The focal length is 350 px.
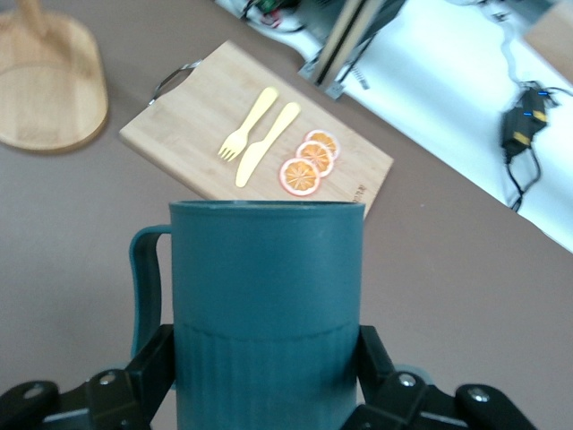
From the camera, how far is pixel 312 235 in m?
0.10

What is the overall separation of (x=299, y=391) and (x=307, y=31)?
68.4 centimetres

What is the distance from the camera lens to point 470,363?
470mm

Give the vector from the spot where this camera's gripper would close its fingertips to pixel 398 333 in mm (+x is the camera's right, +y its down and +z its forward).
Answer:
(154, 89, 290)

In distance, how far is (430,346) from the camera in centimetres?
46.1

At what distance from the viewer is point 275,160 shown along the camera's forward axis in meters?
0.48

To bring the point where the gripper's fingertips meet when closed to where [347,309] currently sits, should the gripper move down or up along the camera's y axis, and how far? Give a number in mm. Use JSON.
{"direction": "up", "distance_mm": 32}

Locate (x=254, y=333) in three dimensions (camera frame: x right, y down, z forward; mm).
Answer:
(-10, 34, 102)

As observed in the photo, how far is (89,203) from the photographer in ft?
1.30

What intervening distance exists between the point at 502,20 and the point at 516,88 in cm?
27.9

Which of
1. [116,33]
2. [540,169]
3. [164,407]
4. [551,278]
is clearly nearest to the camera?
[164,407]

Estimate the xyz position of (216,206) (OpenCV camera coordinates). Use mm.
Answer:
(-21, -4, 102)

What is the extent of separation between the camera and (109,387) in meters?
0.10

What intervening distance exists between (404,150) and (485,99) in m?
0.32

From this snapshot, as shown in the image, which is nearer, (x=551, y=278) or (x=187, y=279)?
(x=187, y=279)

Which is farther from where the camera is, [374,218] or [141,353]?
[374,218]

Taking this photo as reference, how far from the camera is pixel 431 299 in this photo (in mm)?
492

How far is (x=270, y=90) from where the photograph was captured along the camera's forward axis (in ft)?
1.73

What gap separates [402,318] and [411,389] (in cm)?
38.6

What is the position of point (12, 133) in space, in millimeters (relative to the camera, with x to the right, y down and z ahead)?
(-316, -98, 393)

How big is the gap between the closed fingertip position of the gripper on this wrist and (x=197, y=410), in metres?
0.05

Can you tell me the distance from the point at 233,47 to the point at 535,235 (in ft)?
2.03

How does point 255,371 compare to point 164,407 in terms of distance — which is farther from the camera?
point 164,407

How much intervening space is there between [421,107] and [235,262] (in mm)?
679

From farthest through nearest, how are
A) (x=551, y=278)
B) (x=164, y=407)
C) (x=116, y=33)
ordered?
(x=551, y=278) > (x=116, y=33) > (x=164, y=407)

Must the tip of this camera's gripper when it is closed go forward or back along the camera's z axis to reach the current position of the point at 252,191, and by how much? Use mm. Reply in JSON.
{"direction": "forward", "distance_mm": 290}

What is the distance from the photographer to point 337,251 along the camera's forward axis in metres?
0.11
